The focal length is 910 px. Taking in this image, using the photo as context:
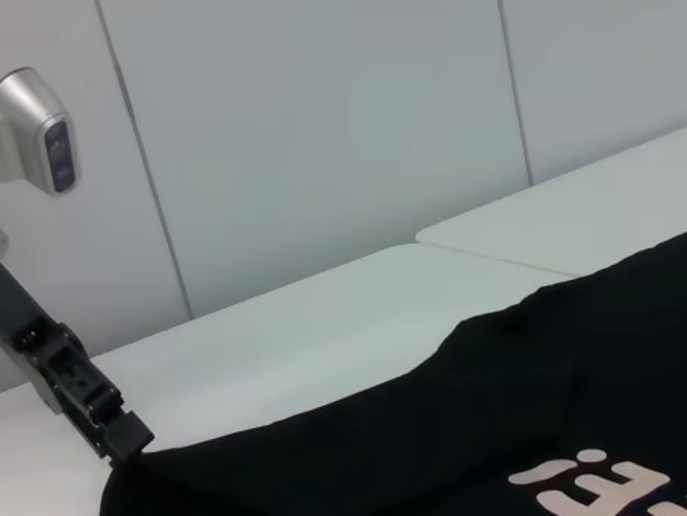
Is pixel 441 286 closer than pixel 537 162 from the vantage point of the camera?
Yes

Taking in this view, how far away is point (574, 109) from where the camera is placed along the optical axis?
3.355 feet

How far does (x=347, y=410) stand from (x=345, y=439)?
0.036 m

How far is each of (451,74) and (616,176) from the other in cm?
20.0

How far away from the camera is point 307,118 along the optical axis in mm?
888

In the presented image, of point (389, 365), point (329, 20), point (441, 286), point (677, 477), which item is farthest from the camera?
point (329, 20)

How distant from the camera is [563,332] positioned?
58.7 centimetres

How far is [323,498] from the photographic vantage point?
0.454m

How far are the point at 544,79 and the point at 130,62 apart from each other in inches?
17.64

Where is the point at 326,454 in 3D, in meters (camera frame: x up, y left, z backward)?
(-0.106, 0.009, -0.495)

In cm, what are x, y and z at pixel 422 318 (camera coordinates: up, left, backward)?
(-4.5, -5.9, -67.4)

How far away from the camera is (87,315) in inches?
32.88

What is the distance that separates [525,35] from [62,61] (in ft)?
1.573

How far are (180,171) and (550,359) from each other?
1.399ft

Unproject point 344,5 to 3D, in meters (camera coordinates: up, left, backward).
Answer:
(0.244, -0.001, -0.882)

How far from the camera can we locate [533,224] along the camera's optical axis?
0.844 metres

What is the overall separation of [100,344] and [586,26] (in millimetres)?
615

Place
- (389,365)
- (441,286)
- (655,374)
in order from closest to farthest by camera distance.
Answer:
(655,374)
(389,365)
(441,286)

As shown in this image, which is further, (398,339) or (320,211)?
(320,211)

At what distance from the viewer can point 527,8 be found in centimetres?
97.1

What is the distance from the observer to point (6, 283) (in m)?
0.530

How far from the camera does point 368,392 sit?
55.9cm

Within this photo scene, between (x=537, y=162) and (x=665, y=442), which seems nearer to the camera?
(x=665, y=442)
